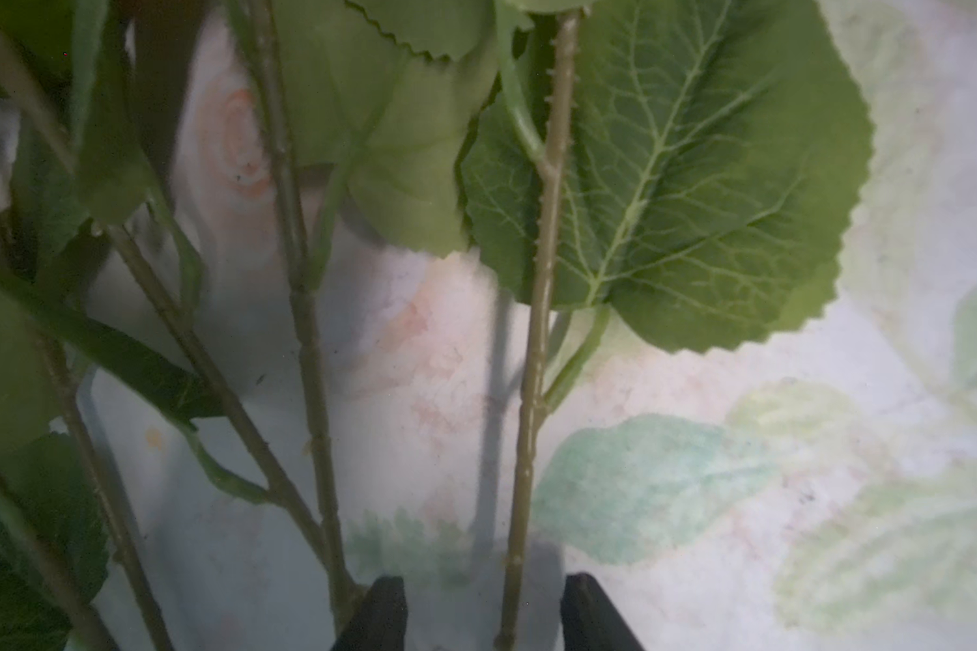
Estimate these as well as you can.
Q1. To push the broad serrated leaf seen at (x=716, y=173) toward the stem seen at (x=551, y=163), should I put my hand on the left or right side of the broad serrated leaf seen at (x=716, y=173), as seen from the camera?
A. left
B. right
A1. B

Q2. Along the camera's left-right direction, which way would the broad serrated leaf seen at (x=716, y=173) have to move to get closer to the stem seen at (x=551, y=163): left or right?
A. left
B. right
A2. A

